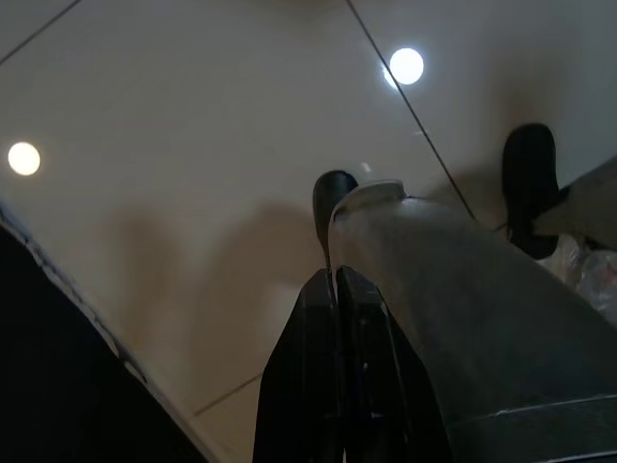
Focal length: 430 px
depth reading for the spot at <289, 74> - 570 mm.
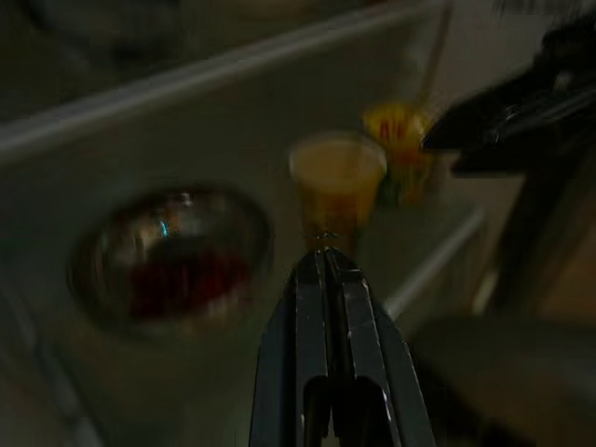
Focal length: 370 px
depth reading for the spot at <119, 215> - 343 mm.
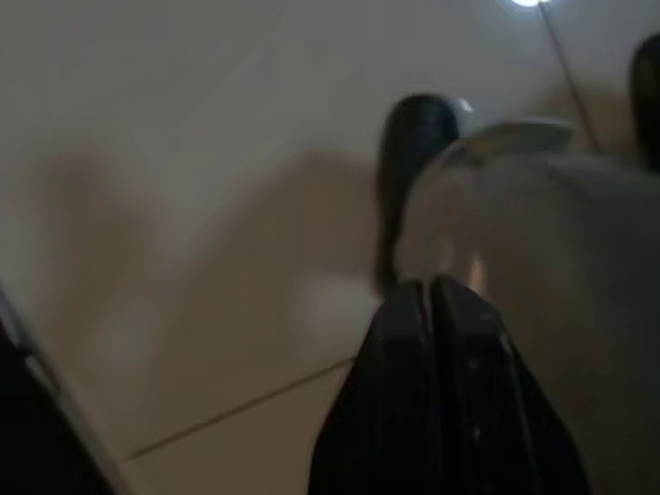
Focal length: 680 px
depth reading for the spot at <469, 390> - 78 mm.
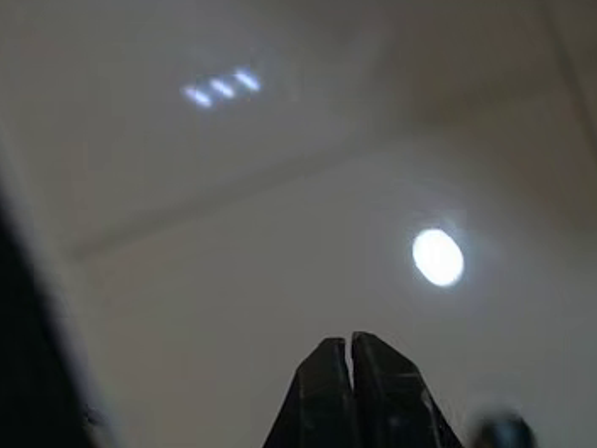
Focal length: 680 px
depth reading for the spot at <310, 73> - 863 mm.
